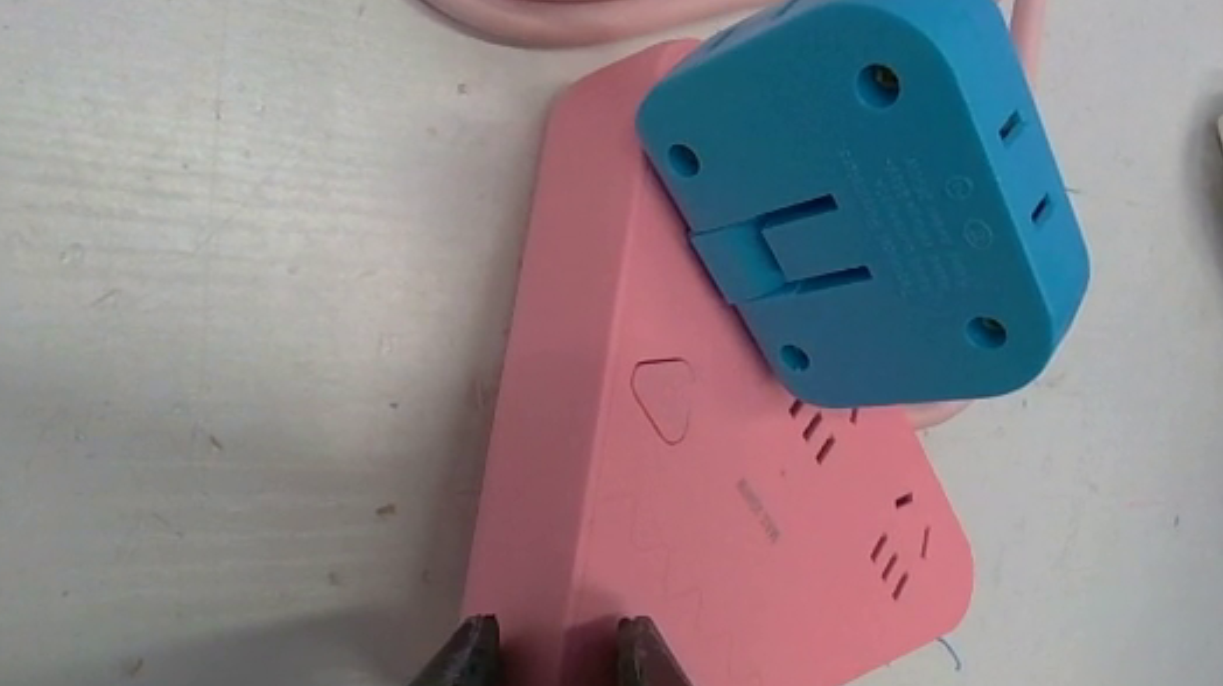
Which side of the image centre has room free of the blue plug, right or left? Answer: left
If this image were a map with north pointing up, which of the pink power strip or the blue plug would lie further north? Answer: the blue plug
